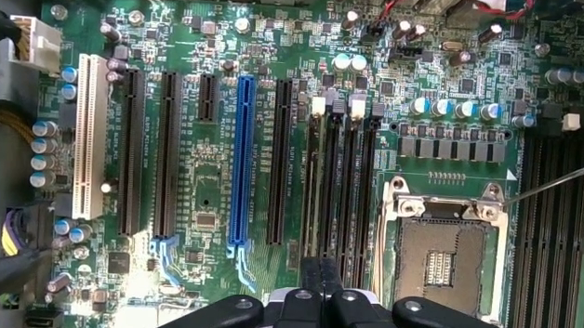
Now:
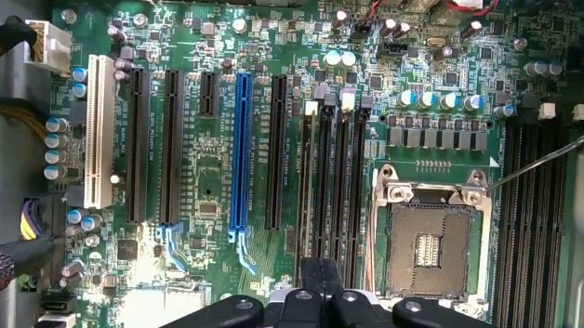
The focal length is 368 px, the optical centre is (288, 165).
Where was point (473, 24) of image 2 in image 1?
[493, 28]
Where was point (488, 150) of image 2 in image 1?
[506, 162]
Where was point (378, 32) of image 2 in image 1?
[391, 34]
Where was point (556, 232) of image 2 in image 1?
[576, 251]
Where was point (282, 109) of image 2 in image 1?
[286, 115]
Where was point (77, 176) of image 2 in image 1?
[66, 183]
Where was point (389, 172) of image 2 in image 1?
[399, 184]
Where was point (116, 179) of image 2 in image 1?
[107, 188]
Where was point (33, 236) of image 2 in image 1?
[15, 251]
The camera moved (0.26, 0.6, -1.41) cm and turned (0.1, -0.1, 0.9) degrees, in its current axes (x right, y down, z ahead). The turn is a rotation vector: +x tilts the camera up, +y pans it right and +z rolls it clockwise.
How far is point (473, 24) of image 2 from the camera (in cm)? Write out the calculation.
In image 1: (493, 28)
Lens distortion: small
With the camera's turn undone = (493, 28) rotated by (-0.1, 0.1, -0.9) degrees = (492, 25)
Parallax in x = 492 - 473 = 19 px
Pixels from centre = 492 - 288 = 204 px
Depth = (focal length × move right - pixels from centre × move ahead) / parallax = (368 × 0.26 - 204 × (-1.41)) / 19 = (95.68 - (-287.64)) / 19 = 383.32 / 19 = 20.2 cm
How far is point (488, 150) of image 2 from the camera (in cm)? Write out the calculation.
In image 1: (506, 162)
Lens distortion: small
With the camera's turn undone = (506, 162) rotated by (-0.1, 0.1, -0.9) degrees = (507, 159)
Parallax in x = 507 - 488 = 19 px
Pixels from centre = 507 - 288 = 219 px
Depth = (focal length × move right - pixels from centre × move ahead) / parallax = (368 × 0.26 - 219 × (-1.41)) / 19 = (95.68 - (-308.79)) / 19 = 404.47 / 19 = 21.3 cm
